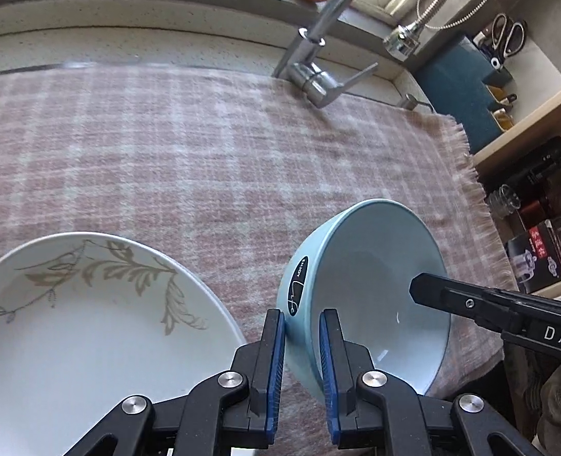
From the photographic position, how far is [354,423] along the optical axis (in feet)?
0.211

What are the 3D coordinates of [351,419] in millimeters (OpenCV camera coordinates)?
(17, 47, 66)

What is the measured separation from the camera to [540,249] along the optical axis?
0.417 m

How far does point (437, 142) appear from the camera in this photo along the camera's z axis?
0.526 m

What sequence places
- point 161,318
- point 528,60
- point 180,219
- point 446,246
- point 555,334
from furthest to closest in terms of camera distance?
point 528,60, point 446,246, point 180,219, point 161,318, point 555,334

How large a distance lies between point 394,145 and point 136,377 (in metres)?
0.435

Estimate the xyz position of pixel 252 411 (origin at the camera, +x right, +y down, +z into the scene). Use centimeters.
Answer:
(-0.8, 4.7, 7.2)

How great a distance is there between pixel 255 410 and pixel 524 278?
1.934 ft

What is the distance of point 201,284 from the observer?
0.173 meters

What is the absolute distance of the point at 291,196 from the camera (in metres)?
0.304

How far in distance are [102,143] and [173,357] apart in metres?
0.187

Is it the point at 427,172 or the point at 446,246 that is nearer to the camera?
the point at 446,246

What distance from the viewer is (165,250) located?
22.8cm

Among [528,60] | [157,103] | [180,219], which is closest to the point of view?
[180,219]

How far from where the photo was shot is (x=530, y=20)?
1.314 ft

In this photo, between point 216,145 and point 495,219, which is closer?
point 216,145

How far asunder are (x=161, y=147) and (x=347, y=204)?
0.659ft

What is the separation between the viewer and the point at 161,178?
248mm

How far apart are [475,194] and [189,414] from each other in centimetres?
57.0

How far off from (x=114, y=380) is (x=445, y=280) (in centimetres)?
20.4

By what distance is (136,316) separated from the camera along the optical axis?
17.1cm

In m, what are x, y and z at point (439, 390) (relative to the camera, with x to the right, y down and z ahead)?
(0.179, 0.186, 0.293)
